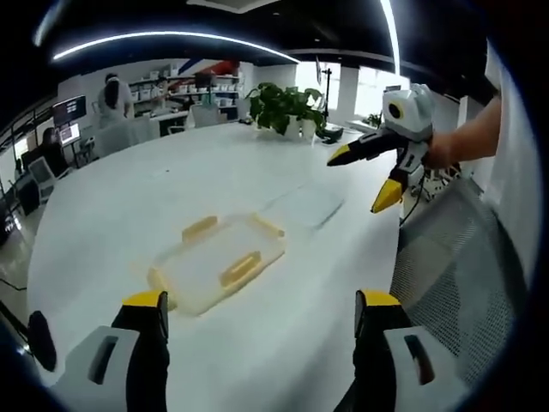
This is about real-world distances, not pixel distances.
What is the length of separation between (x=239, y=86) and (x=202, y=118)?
3.111 metres

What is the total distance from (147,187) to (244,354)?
0.440m

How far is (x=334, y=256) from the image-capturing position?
0.254 metres

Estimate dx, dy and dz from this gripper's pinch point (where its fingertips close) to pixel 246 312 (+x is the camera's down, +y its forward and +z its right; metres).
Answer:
(0.065, 0.053, -0.024)

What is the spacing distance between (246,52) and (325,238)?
5946 mm

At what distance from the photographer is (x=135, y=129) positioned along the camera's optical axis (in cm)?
130.8

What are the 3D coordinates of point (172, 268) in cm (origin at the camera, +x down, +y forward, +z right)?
(8.2, 21.4, -13.4)

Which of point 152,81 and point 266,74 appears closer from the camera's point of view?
point 152,81

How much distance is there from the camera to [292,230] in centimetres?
29.8

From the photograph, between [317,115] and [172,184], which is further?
[317,115]

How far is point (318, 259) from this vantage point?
248 millimetres

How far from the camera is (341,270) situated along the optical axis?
0.231 m

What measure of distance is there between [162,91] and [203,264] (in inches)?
193.37

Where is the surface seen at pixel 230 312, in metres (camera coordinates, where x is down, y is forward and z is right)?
(0.116, 0.175, -0.045)

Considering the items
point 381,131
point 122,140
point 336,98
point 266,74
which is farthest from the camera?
point 266,74

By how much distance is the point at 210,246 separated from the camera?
0.255m

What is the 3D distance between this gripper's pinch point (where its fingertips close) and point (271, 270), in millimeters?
110

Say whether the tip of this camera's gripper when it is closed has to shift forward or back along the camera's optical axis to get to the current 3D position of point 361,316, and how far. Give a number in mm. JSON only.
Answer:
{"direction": "back", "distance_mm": 44}

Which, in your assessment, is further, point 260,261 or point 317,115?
point 317,115

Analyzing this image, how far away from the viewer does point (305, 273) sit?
22.7 cm

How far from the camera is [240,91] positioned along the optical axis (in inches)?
174.03

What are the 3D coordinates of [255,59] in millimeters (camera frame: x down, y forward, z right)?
(-4869, 4455, -495)

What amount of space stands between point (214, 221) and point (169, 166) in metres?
0.377

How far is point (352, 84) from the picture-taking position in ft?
12.953

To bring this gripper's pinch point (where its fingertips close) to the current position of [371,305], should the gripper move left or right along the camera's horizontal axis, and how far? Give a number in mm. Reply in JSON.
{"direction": "right", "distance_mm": 64}

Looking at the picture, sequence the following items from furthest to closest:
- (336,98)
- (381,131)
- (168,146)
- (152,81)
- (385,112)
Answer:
(336,98)
(152,81)
(168,146)
(381,131)
(385,112)

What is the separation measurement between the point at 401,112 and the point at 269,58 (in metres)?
6.323
